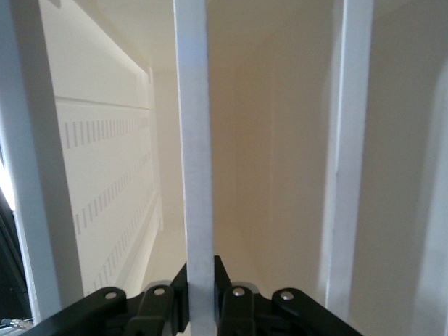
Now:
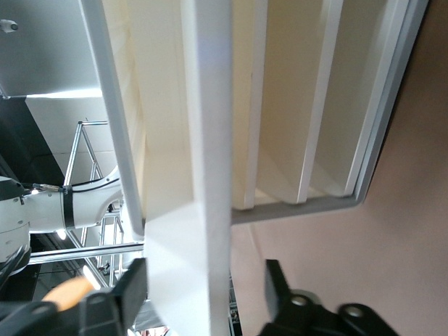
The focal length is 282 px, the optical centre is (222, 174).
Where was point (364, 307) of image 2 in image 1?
on the gripper
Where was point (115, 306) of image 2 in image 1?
on the gripper
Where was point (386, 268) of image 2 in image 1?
out of view
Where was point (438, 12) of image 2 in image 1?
out of view
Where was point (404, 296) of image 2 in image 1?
out of view
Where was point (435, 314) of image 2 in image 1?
out of view
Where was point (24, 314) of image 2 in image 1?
on the gripper
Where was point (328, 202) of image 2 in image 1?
out of view
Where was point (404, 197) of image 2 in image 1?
out of view
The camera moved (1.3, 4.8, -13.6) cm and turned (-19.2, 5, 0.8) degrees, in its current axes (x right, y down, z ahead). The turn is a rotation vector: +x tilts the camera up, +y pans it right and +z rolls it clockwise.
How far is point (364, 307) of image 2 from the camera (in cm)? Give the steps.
Match in image 1: it moves with the camera, so can't triangulate
Depth ≈ 10.5 cm
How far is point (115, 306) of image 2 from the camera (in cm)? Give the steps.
Match in image 1: it moves with the camera, so can't triangulate
Depth ≈ 11.2 cm
